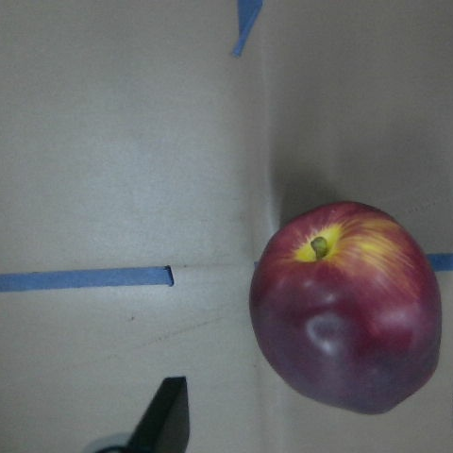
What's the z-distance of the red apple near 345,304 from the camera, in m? Its depth is about 0.150 meters.
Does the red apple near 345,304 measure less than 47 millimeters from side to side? no
